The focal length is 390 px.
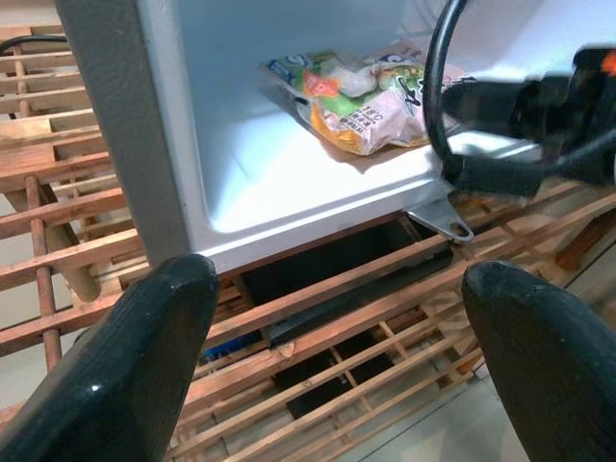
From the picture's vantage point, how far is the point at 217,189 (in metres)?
0.24

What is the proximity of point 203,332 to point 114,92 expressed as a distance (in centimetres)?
8.9

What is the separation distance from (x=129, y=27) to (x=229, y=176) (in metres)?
0.13

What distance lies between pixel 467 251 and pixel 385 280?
0.07m

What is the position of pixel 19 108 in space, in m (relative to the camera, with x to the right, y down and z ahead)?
(-0.248, -0.106, 0.327)

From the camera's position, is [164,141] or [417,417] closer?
[164,141]

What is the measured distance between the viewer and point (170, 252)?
196 millimetres

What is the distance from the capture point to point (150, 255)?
19.1cm

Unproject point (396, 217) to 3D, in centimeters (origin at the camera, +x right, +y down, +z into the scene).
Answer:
(6.2, -1.2, 28.5)

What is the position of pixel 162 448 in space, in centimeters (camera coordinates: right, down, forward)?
(-2.8, 4.1, 7.4)

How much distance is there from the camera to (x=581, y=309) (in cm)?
6.8

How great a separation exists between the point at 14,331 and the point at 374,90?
25.6 cm

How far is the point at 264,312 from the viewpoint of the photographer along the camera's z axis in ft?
0.76

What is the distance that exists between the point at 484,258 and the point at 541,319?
8.81 inches

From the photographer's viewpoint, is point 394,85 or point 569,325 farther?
point 394,85

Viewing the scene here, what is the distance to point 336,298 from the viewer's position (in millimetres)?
259

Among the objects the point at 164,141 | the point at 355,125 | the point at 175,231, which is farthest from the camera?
the point at 355,125

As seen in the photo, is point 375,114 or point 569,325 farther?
point 375,114

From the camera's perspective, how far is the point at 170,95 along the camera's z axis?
140mm

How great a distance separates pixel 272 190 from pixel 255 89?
0.11 m

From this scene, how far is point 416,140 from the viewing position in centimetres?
27.2

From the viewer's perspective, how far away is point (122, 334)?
2.46 inches

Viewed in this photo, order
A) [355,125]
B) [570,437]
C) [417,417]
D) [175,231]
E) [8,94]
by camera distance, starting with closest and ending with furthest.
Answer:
[570,437] → [175,231] → [355,125] → [8,94] → [417,417]
